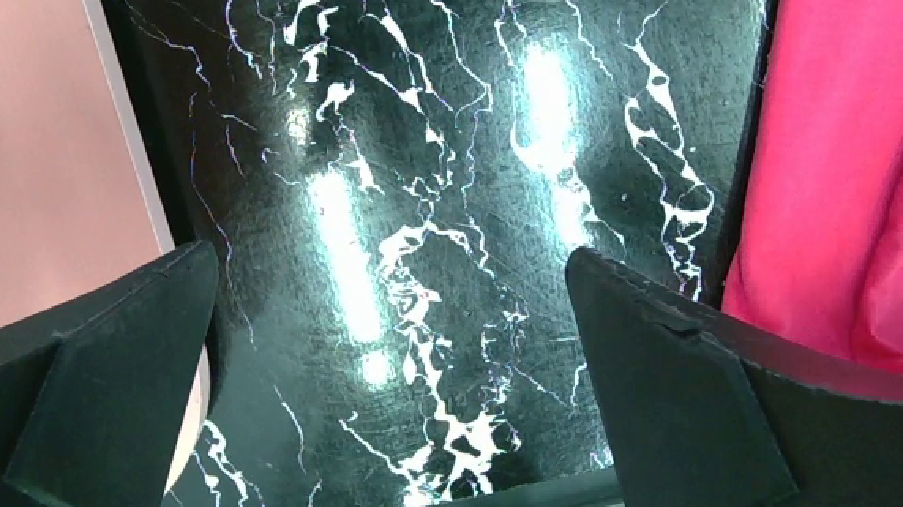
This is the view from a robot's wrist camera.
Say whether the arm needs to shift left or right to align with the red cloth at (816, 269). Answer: right
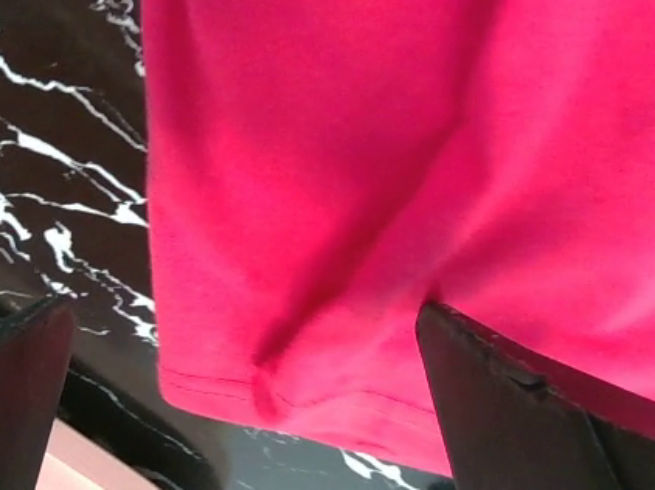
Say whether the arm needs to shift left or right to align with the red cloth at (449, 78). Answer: right
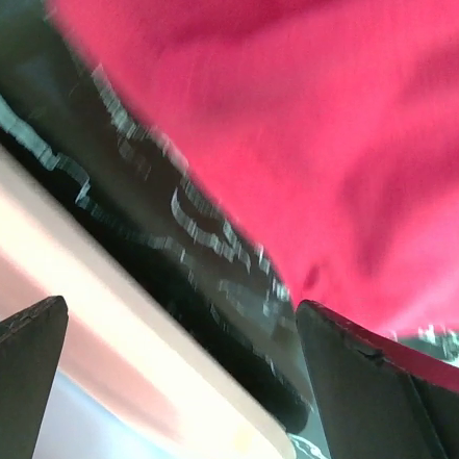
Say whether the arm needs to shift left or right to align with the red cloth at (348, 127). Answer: right
